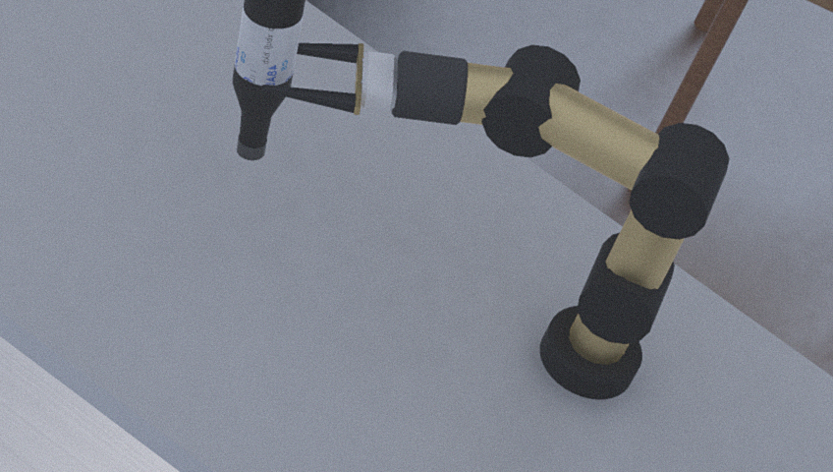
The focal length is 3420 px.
Where along the depth axis is the point at column 753, row 382, counting from the camera?
Answer:
3.63 m
Where along the depth axis is the point at column 250, row 43, counting from the camera?
Answer:
3.40 m
Where along the depth axis is the bottle seen at column 263, row 66, counting from the camera?
Answer:
3.41 m
Where along the depth axis is the point at column 287, row 191, counting from the camera?
Answer:
3.61 m
Where along the depth axis is the point at column 821, row 217, counting from the camera?
Answer:
4.75 m
Where along the depth axis is the point at column 131, row 208, counting from the camera?
Answer:
3.52 m
